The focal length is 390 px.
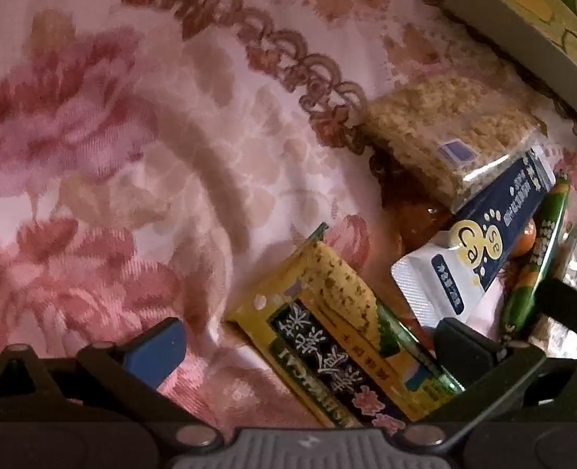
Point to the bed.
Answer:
[96, 125]

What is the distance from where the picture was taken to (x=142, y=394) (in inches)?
2.95

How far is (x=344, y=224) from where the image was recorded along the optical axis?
0.578ft

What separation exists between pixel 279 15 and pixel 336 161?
0.10 m

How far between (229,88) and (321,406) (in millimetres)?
145

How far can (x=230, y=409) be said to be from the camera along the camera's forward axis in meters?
0.15

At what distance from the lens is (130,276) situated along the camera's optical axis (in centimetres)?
15.7

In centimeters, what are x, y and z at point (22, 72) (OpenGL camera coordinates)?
(-14.9, 8.8, -16.5)

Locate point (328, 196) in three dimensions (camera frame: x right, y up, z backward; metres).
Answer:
(0.018, 0.017, -0.176)

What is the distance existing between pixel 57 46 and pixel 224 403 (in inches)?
8.02

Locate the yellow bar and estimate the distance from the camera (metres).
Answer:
(343, 325), 0.143 metres

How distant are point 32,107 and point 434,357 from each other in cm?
22.1

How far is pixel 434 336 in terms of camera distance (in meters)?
0.13

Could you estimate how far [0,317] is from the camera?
0.13 m

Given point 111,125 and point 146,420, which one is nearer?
point 146,420

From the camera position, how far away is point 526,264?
207 millimetres

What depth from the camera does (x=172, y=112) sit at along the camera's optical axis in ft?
0.56

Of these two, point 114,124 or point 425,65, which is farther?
point 425,65

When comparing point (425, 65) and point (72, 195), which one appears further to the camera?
point (425, 65)
